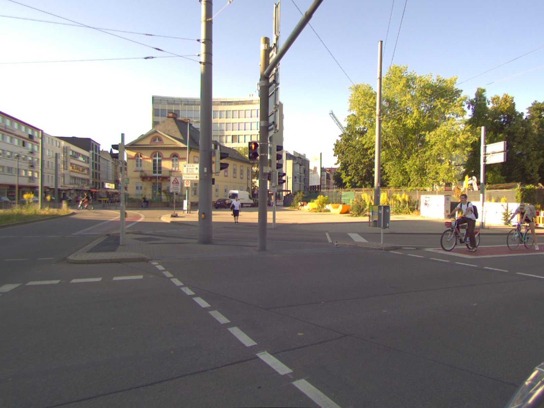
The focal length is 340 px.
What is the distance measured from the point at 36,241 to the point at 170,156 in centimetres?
4249

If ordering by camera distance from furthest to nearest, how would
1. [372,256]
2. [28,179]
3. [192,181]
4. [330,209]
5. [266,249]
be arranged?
1. [28,179]
2. [192,181]
3. [330,209]
4. [266,249]
5. [372,256]

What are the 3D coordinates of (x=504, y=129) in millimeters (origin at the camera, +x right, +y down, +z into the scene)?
(38767, -11925, 55845)

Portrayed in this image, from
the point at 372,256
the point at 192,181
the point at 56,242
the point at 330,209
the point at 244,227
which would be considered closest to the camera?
the point at 372,256

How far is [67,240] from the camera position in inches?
456

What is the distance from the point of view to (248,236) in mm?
13758

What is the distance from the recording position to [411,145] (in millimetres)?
49874

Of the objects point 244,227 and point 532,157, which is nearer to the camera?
point 244,227

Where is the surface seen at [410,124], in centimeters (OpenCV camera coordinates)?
(2014, -1104, 4862)

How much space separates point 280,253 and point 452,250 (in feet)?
17.3

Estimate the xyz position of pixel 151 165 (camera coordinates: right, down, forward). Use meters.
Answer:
(-18.67, -5.82, 52.57)

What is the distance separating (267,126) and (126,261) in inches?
207

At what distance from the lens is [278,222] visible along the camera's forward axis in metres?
22.2

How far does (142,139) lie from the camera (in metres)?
52.3

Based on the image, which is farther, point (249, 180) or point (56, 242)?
point (249, 180)

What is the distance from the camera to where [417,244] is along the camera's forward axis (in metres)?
11.8

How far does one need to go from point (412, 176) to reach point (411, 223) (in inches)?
1434

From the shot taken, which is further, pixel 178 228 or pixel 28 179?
pixel 28 179

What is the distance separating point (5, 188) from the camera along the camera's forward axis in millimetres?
62297

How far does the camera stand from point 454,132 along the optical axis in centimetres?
4375

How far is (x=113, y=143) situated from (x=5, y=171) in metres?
68.0

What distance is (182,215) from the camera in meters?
27.9

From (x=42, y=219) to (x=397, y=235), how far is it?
2000 cm
